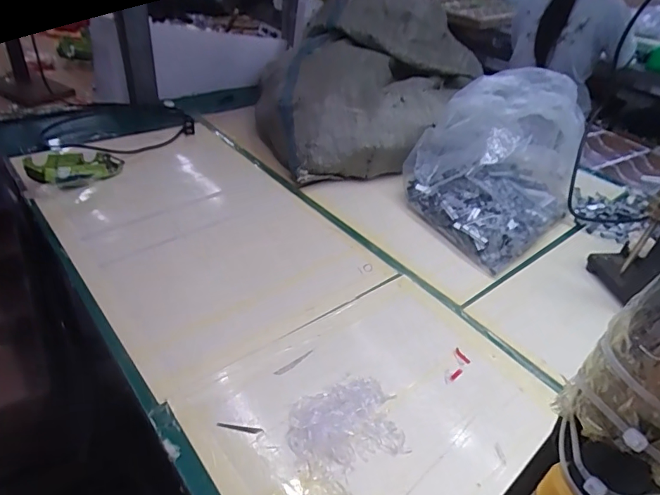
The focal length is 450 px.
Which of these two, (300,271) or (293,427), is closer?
(293,427)

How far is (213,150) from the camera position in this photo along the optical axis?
77.0 centimetres

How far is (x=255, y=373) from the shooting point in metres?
0.438

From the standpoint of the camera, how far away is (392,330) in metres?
0.497

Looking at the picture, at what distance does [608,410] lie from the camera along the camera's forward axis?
0.152 m

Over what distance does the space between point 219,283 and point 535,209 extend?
49.4cm

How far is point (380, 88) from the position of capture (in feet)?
2.516

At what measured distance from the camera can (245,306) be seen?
1.636ft

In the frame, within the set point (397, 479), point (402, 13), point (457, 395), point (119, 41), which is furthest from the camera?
point (402, 13)

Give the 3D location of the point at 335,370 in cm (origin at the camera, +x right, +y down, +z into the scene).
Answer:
(0.5, 12.3, 44.8)

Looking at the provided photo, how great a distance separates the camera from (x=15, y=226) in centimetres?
75.9

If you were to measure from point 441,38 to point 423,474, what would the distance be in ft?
2.809

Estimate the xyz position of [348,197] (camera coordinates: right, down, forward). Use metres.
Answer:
(0.030, -0.082, 0.732)

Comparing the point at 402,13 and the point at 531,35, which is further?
the point at 531,35

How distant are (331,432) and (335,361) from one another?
80 millimetres

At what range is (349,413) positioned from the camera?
0.409m

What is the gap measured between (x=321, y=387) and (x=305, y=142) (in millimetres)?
410

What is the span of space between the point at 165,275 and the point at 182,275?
0.063 feet

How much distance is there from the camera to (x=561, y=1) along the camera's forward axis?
178.3 centimetres

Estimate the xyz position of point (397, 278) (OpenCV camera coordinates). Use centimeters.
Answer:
(8.5, 4.0, 57.0)

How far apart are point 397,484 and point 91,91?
35.43 inches

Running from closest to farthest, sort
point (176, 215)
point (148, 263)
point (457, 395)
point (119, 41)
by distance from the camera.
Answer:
point (457, 395), point (148, 263), point (176, 215), point (119, 41)
